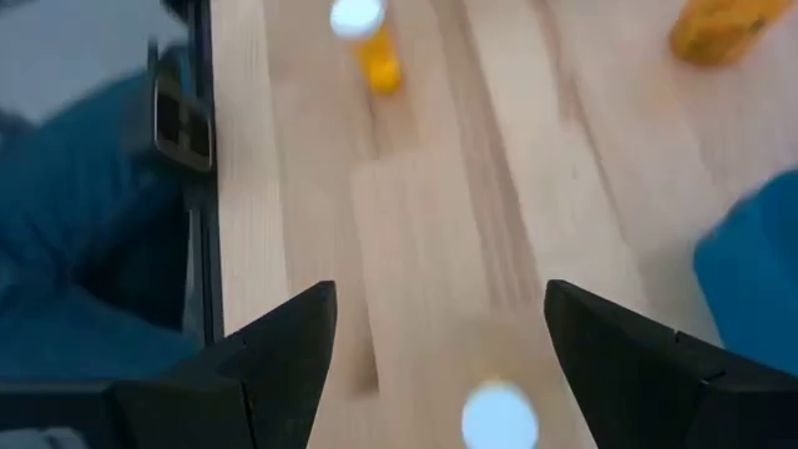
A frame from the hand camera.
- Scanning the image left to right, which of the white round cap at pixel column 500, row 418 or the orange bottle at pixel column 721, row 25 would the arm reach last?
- the orange bottle
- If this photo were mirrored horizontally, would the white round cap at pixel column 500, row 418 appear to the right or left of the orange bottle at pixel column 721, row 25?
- right
